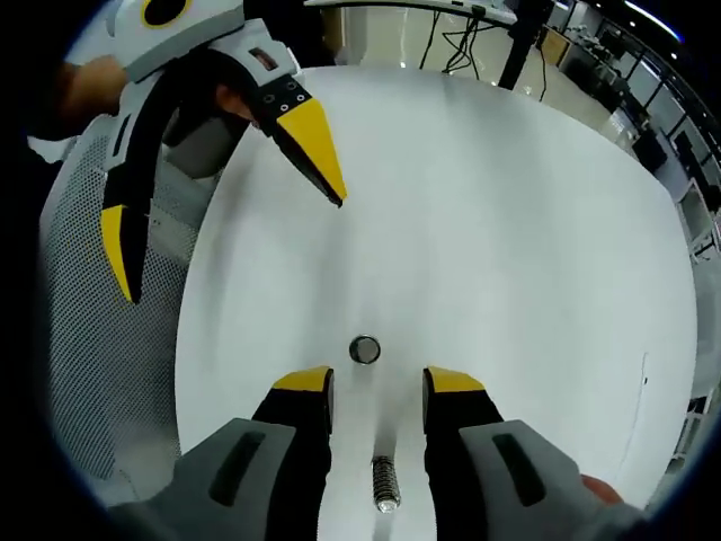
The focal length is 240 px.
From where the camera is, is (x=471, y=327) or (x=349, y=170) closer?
(x=471, y=327)

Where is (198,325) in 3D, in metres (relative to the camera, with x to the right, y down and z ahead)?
(-0.149, 0.052, 0.166)

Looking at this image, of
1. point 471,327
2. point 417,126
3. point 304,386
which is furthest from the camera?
point 417,126

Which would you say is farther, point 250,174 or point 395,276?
point 250,174

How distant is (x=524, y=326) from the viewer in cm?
16.3

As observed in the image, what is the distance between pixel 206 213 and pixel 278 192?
86mm

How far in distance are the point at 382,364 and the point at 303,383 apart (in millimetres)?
80

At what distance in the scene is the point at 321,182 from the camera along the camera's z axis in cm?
9.4

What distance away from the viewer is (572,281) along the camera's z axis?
0.173 meters

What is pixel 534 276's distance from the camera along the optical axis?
0.176 meters

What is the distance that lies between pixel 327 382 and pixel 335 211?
0.143m

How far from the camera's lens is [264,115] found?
0.089m

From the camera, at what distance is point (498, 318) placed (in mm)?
166

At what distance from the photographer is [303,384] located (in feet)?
0.291

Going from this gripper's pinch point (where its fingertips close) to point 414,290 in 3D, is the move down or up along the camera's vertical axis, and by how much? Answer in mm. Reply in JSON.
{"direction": "up", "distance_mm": 44}

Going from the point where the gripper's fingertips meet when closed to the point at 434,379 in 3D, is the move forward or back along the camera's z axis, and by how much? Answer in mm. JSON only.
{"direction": "back", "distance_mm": 35}

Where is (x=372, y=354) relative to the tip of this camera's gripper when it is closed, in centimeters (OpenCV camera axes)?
(-0.2, 0.0, 3.4)

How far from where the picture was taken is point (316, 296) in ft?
0.571

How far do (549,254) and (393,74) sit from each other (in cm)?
32.8

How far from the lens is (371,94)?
0.258m

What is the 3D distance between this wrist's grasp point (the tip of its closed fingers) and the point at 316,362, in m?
0.054

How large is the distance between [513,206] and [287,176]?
224mm

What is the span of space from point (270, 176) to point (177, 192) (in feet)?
0.348

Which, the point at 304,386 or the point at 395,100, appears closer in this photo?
the point at 304,386

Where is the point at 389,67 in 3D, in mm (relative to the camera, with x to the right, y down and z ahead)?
(33, -328, 289)

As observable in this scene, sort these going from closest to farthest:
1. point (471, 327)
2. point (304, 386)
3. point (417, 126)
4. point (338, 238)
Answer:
1. point (304, 386)
2. point (471, 327)
3. point (338, 238)
4. point (417, 126)

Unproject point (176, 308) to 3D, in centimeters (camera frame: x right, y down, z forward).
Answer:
(-21.7, 4.7, 20.0)
